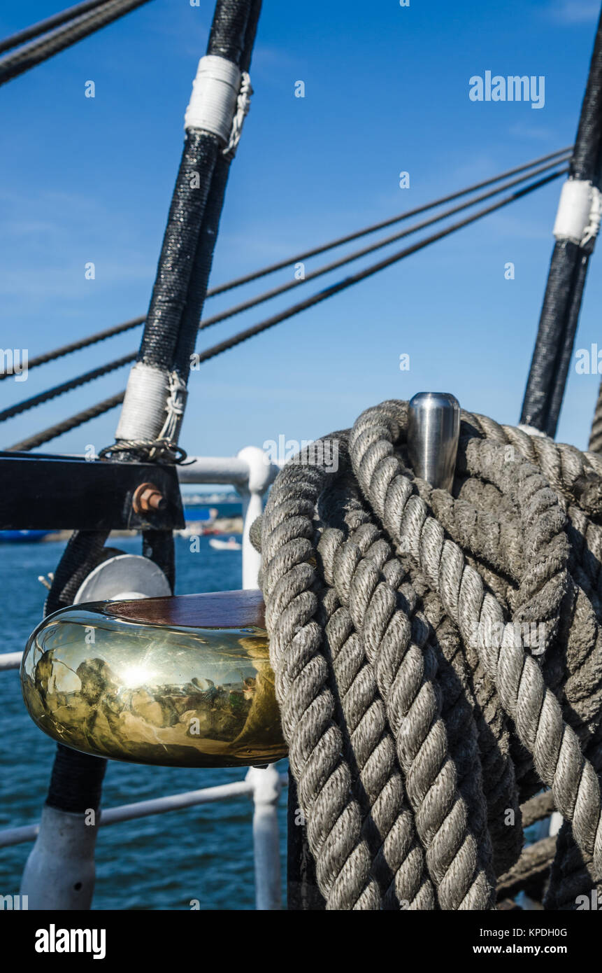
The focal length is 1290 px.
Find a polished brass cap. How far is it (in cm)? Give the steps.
Position in the image: (159, 681)
Opposite edges: (20, 670), (273, 691)
Size in pixels = √((273 - 20)² + (691 - 670)²) = 254 px
Real size ≈ 17.3 cm
Depth = focal length · real size / size in pixels = 1290 · 17.3 / 254 = 87.9 cm
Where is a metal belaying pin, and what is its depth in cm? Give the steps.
Position in the image: (434, 437)
Opposite edges: (432, 392), (435, 488)
Size in pixels = √((435 - 432)² + (488 - 392)²) = 96 px
Real size ≈ 7.3 cm
Depth = focal length · real size / size in pixels = 1290 · 7.3 / 96 = 98.1 cm
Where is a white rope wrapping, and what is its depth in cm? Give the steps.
Position in the image: (214, 97)
Opposite edges: (210, 131), (219, 57)
Size in pixels = √((219 - 210)² + (131 - 57)²) = 75 px
Real size ≈ 8.5 cm
Depth = focal length · real size / size in pixels = 1290 · 8.5 / 75 = 146.2 cm
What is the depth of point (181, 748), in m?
0.875
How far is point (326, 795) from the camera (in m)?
0.869
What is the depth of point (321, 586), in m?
0.911
